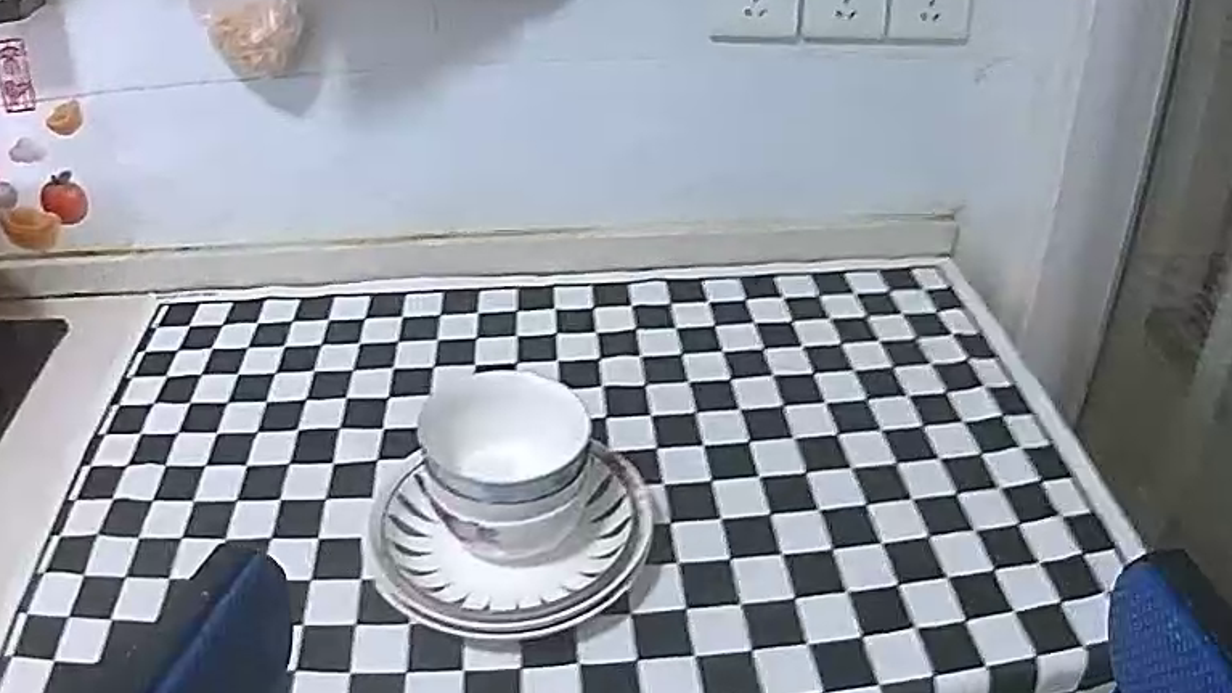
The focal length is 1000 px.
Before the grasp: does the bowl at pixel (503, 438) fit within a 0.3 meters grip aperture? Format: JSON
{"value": true}
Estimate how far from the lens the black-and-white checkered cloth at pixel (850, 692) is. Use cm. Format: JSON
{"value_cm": 63.1}
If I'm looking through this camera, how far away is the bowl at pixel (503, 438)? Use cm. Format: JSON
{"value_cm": 66.9}
